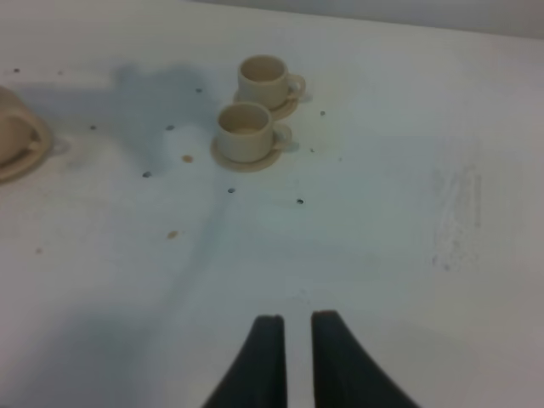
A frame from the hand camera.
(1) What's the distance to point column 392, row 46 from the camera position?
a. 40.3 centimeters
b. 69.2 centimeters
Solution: b.
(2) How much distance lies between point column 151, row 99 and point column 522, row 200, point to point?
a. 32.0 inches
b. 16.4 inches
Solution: b.
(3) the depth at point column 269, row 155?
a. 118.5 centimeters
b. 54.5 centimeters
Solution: b.
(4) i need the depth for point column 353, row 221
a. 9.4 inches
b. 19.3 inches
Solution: b.
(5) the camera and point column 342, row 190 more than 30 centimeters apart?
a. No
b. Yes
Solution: b.
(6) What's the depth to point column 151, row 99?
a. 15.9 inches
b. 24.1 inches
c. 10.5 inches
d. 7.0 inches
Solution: b.
